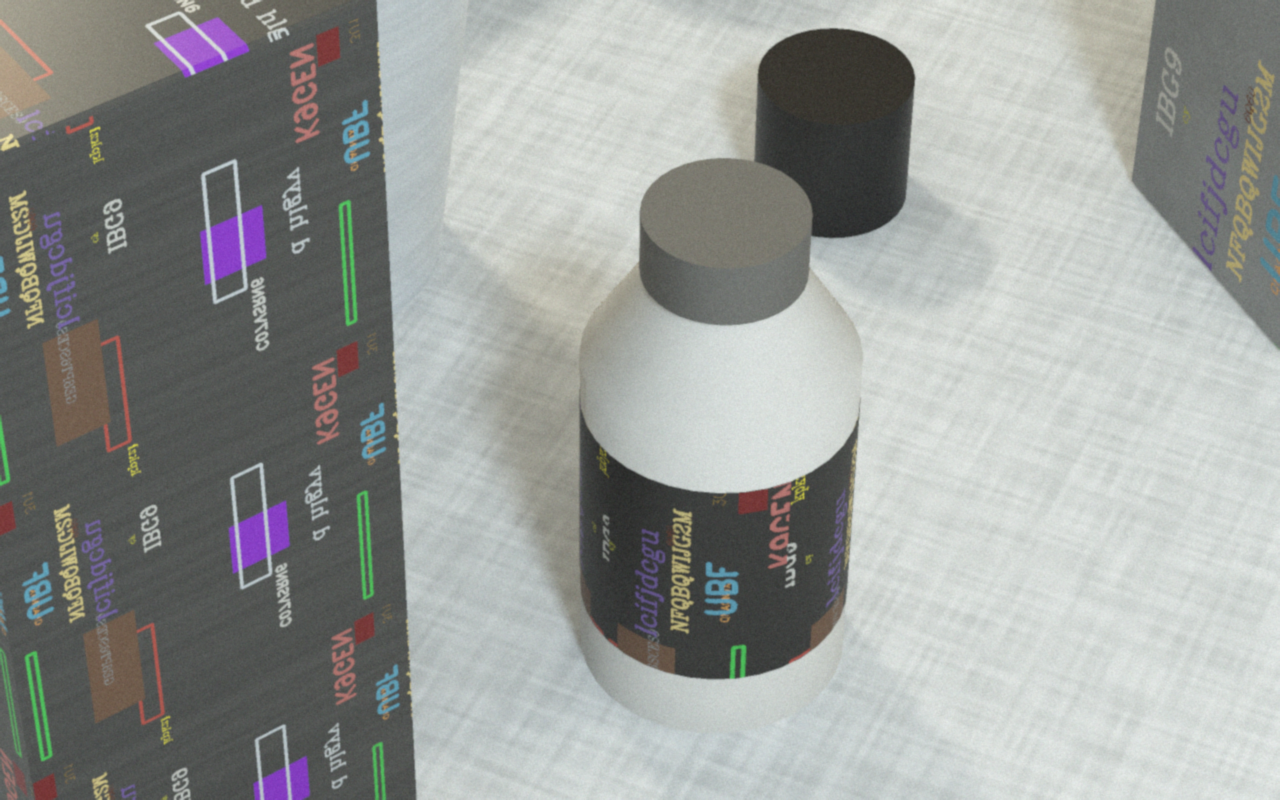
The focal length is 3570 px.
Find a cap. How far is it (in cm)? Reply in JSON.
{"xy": [838, 125], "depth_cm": 75.9}
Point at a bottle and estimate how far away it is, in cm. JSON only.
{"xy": [717, 458], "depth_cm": 62.5}
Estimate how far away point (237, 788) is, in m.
0.617
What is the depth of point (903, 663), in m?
0.688
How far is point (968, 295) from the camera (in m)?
0.767
